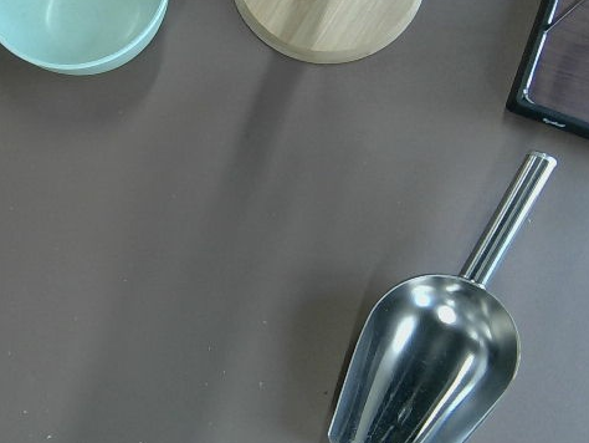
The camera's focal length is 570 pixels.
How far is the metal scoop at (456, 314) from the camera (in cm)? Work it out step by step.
Actual size ≈ 8.2 cm
Opposite edges: (407, 280), (518, 358)
Size in pixels = √((518 - 407)² + (358 - 280)²) = 136 px
Distance = focal length · actual size / size in pixels = 570 · 8.2 / 136 = 34.4 cm
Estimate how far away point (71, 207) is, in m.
0.425
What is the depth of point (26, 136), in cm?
43.4
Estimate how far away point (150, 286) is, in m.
0.414
